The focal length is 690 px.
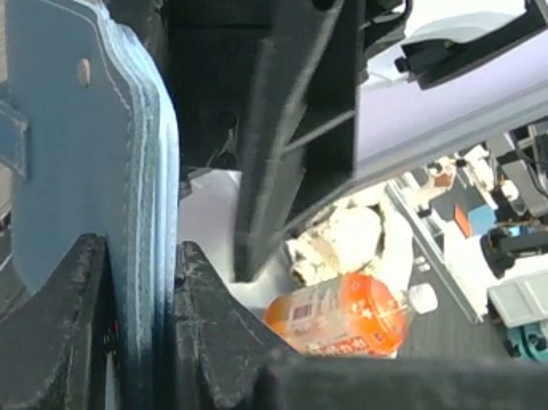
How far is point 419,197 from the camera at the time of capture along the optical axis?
1.529 metres

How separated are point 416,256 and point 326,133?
132.9 centimetres

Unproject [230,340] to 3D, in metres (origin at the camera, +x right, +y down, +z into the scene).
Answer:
(-0.006, 0.017, 0.087)

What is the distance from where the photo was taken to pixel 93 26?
13.2 cm

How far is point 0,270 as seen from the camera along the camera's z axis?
57.0 centimetres

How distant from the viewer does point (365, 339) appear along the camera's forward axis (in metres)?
0.824

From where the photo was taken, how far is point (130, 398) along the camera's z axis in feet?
0.372

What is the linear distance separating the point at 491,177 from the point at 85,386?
4.779ft

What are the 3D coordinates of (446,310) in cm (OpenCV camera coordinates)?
(33.8, 21.0, 150.2)

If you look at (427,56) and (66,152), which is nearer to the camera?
(66,152)

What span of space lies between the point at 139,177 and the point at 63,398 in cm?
5.3

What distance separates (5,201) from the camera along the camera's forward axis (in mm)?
603

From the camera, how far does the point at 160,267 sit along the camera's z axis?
11.5 cm

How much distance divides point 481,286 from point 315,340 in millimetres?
839

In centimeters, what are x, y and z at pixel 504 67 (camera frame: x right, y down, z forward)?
(26.5, -16.4, 86.5)

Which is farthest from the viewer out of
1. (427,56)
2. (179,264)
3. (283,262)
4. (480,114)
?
(283,262)

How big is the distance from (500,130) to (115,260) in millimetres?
834

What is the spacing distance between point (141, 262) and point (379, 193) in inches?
39.76

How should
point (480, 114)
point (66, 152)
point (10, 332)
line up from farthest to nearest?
1. point (480, 114)
2. point (66, 152)
3. point (10, 332)

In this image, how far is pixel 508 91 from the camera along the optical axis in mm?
881

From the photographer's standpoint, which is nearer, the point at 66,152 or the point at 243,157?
the point at 66,152

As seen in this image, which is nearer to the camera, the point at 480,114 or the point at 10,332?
the point at 10,332

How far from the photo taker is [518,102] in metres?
0.877
